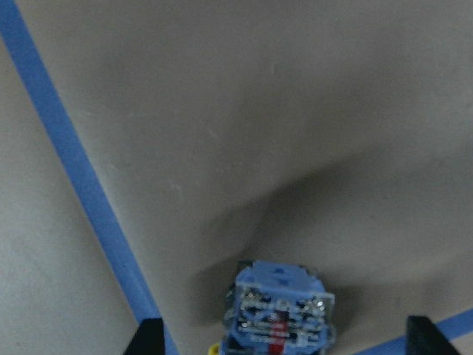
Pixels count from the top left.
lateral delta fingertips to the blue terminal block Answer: 0.5 centimetres left or so.
